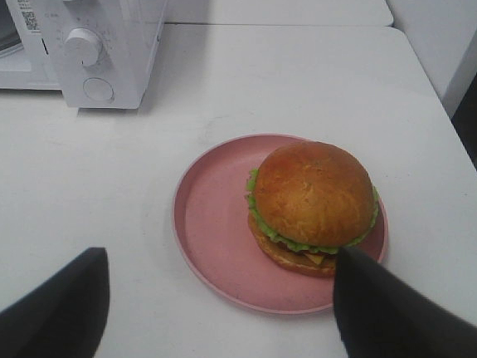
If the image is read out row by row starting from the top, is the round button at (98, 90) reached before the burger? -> yes
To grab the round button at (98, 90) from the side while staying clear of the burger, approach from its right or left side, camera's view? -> left
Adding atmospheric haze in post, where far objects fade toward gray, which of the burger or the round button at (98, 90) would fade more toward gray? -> the round button
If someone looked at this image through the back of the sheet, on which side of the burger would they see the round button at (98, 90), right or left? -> right
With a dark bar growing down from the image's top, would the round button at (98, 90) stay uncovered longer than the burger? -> no
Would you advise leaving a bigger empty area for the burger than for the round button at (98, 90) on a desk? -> yes
